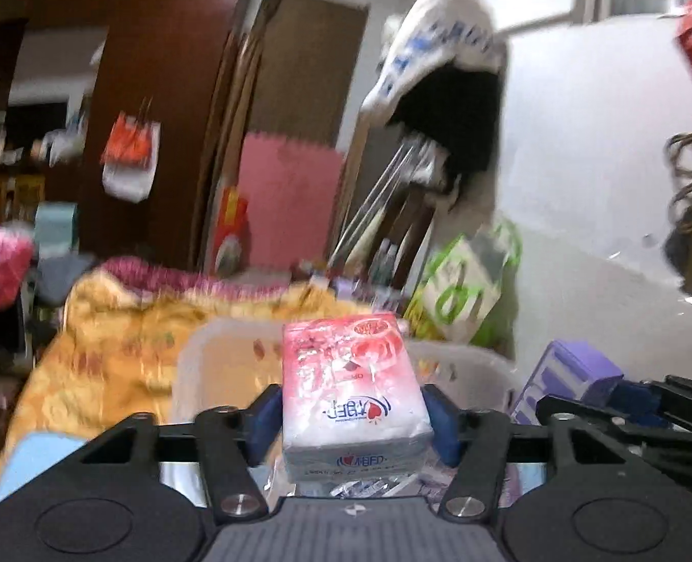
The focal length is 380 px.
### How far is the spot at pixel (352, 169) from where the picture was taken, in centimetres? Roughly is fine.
Somewhere near 270 centimetres.

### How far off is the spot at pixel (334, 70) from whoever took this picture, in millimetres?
Approximately 2442 millimetres.

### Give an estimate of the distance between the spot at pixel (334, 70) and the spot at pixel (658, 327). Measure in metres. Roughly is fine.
About 2.57 metres apart.

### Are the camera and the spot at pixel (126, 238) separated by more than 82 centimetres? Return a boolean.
true

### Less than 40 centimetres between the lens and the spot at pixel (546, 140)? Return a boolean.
false

